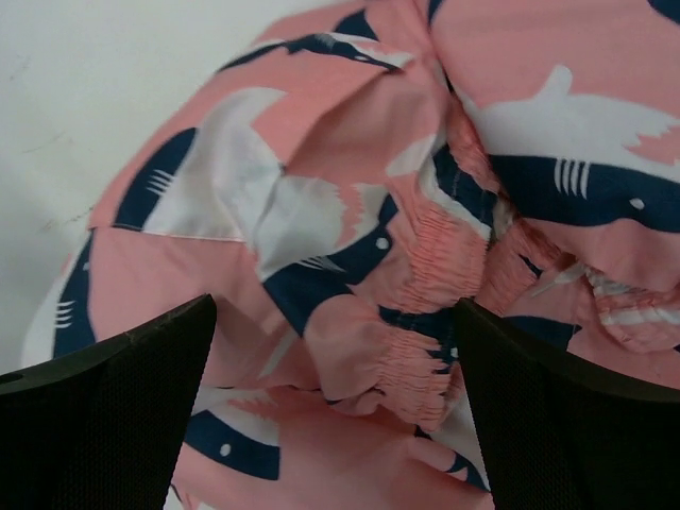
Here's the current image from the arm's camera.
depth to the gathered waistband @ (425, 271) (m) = 0.140
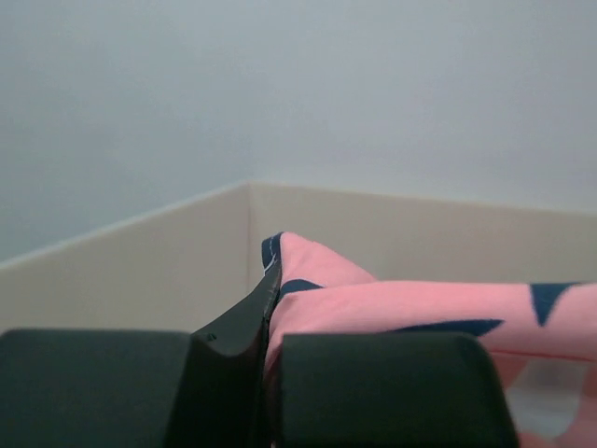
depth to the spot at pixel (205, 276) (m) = 0.542
